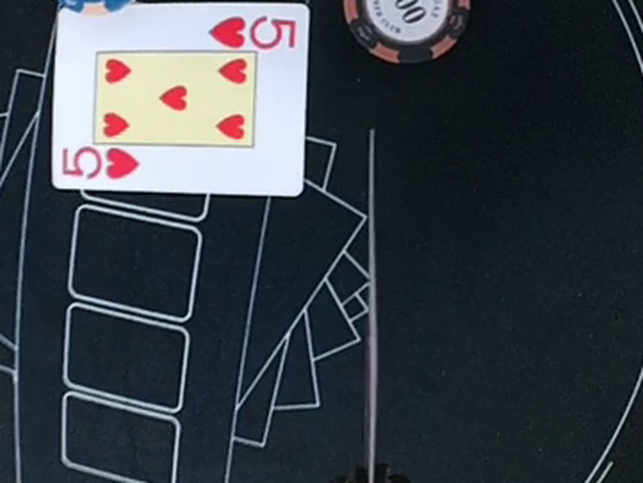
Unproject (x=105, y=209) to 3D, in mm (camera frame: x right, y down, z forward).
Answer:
(-74, -10, 201)

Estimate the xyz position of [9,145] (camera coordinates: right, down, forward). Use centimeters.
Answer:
(-11.2, -3.2, 19.7)

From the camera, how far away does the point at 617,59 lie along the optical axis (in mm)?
190

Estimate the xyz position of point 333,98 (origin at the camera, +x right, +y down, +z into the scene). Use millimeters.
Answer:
(4, -46, 193)

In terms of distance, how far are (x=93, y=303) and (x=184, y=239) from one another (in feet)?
0.138

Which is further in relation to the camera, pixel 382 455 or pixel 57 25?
pixel 382 455

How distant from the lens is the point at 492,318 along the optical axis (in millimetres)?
206

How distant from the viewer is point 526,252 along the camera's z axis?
20.2cm

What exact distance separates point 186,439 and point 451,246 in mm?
119

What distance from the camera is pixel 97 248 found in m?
0.203

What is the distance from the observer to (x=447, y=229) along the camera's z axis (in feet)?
0.658

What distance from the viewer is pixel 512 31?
0.189 meters

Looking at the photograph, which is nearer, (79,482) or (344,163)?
(344,163)

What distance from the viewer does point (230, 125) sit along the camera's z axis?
195 millimetres

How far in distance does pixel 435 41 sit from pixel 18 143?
5.79 inches

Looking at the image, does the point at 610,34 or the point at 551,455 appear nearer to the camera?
the point at 610,34

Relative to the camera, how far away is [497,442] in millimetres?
215

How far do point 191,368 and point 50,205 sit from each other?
0.247ft

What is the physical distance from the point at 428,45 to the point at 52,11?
0.426ft

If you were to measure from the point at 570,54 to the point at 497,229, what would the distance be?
6.6 cm

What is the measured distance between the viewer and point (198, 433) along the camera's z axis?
0.215 m
